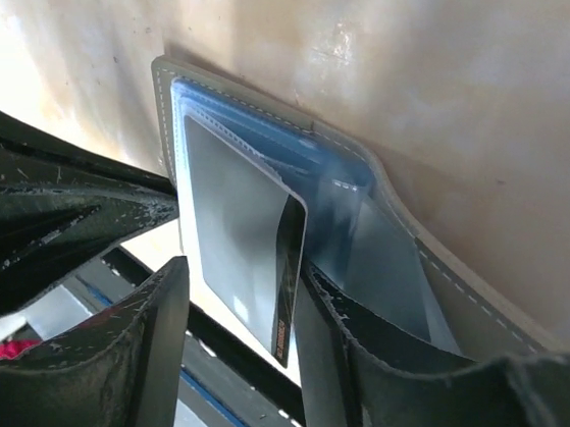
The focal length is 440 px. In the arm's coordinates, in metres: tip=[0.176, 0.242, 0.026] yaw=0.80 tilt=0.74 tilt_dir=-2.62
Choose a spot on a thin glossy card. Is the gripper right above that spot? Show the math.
Thin glossy card: pixel (240, 225)
Spot straight below the gripper: (245, 258)
Gap right in the picture ≈ -0.003 m
Gap up in the picture ≈ 0.013 m
Picture right, in the arm's axes = (cos(yaw), sin(yaw)) = (cos(0.80), sin(0.80)) = (0.697, 0.717)
Picture up, in the arm's axes = (-sin(yaw), cos(yaw)) = (-0.717, 0.697)
Move = gap right * picture right + gap up * picture up = -0.003 * (0.697, 0.717) + 0.013 * (-0.717, 0.697) = (-0.011, 0.007) m
Target = tip + move = (0.176, 0.242) + (-0.011, 0.007) = (0.165, 0.249) m
Length of the move = sqrt((-0.011)^2 + 0.007^2) = 0.013 m
Lined up (within 0.02 m)? 0.013 < 0.02, so yes
